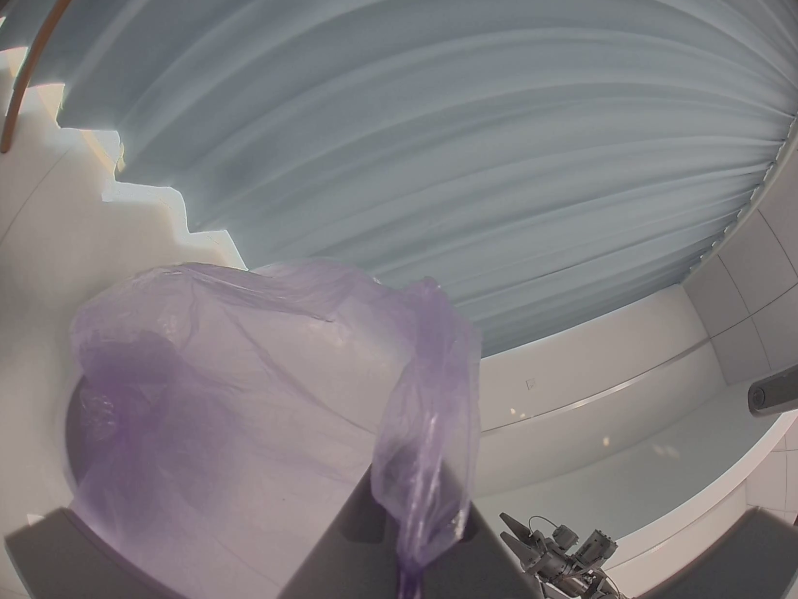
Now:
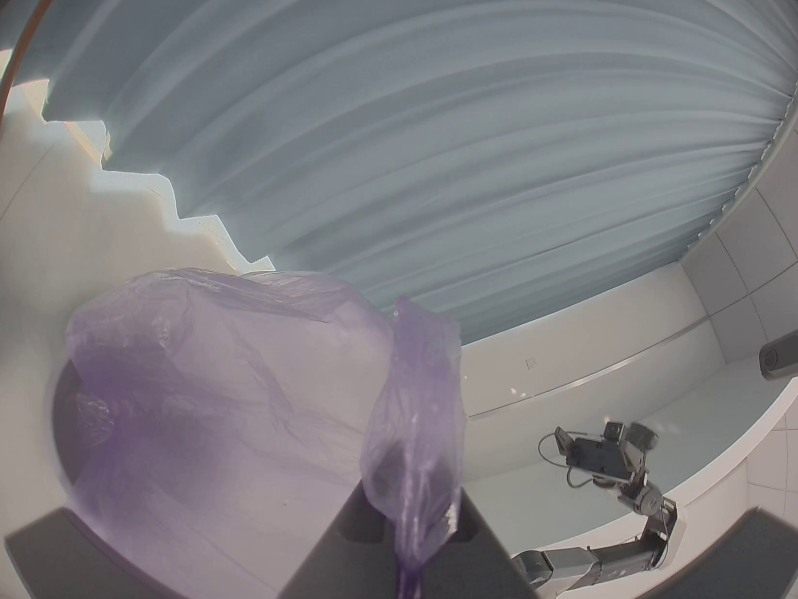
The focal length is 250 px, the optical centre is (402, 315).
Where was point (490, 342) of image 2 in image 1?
[490, 362]
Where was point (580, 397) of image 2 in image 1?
[580, 419]
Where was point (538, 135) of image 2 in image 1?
[542, 163]
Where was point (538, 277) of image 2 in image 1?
[540, 299]
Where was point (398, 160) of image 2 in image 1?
[405, 185]
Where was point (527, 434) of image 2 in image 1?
[525, 455]
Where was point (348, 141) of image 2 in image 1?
[356, 165]
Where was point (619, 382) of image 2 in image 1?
[619, 404]
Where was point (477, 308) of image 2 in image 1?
[478, 329]
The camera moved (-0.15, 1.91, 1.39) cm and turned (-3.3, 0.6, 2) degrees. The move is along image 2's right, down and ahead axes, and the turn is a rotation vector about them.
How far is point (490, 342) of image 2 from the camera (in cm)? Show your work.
In image 1: (490, 362)
Lens distortion: small
Without the rotation = (490, 362) rotated by (3.3, -0.6, -2) degrees = (488, 344)
Shift in x = 488 - 490 = -2 px, too small to triangulate
Estimated depth ≈ 198.7 cm
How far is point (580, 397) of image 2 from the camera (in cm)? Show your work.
In image 1: (580, 419)
Lens distortion: too large to triangulate
Estimated depth ≈ 167.3 cm
